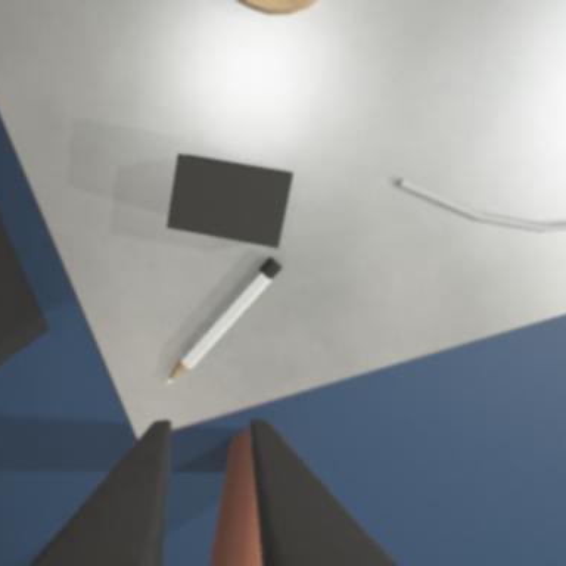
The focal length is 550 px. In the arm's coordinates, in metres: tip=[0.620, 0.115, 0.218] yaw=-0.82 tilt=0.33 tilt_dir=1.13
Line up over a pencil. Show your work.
Pencil: pixel (227, 316)
Spot straight below the gripper: (251, 270)
Gap right in the picture ≈ -0.013 m
Gap up in the picture ≈ -0.025 m
Picture right, in the arm's axes = (cos(yaw), sin(yaw)) = (cos(-0.82), sin(-0.82)) = (0.682, -0.731)
Picture up, in the arm's axes = (-sin(yaw), cos(yaw)) = (0.731, 0.682)
Move = gap right · picture right + gap up · picture up = -0.013 · (0.682, -0.731) + (-0.025) · (0.731, 0.682) = (-0.027, -0.008) m
Target = tip + move = (0.620, 0.115) + (-0.027, -0.008) = (0.593, 0.107) m
Length of the move = √((-0.027)² + (-0.008)²) = 0.028 m
Lined up before the move (within 0.02 m)? 0.028 ≥ 0.02, so no
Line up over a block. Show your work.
Block: pixel (229, 199)
Spot straight below the gripper: (251, 270)
Gap right in the picture ≈ -0.008 m
Gap up in the picture ≈ 0.041 m
Picture right, in the arm's axes = (cos(yaw), sin(yaw)) = (cos(-0.82), sin(-0.82)) = (0.682, -0.731)
Picture up, in the arm's axes = (-sin(yaw), cos(yaw)) = (0.731, 0.682)
Move = gap right · picture right + gap up · picture up = -0.008 · (0.682, -0.731) + 0.041 · (0.731, 0.682) = (0.025, 0.034) m
Target = tip + move = (0.620, 0.115) + (0.025, 0.034) = (0.645, 0.149) m
Length of the move = √(0.025² + 0.034²) = 0.042 m
Lined up before the move (within 0.02 m)? 0.042 ≥ 0.02, so no
